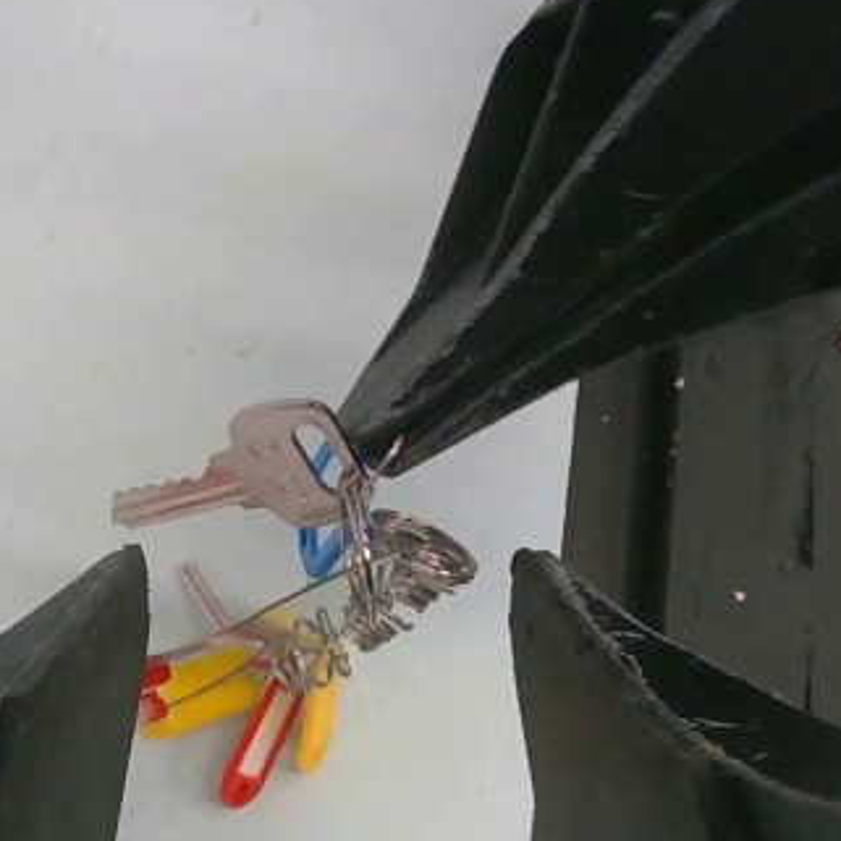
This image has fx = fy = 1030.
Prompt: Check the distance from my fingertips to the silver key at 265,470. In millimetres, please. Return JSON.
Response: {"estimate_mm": 37}

